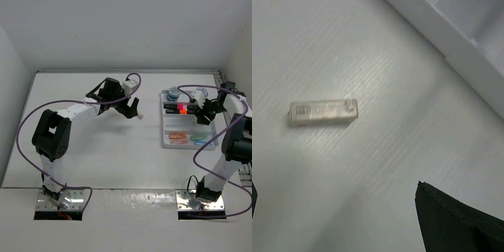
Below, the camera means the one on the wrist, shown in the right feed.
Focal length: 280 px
Measured only along the gripper's pointing direction, how far away from the fingertips is the white tray seen at (486, 68)?
5.2 inches

In gripper-forward terms, how far away is the tiny beige block seen at (324, 111) from the tips?
3.5 inches

Is the closest approach of the TCP's axis to the tiny beige block seen at (324, 111) within 0.4 inches?
No

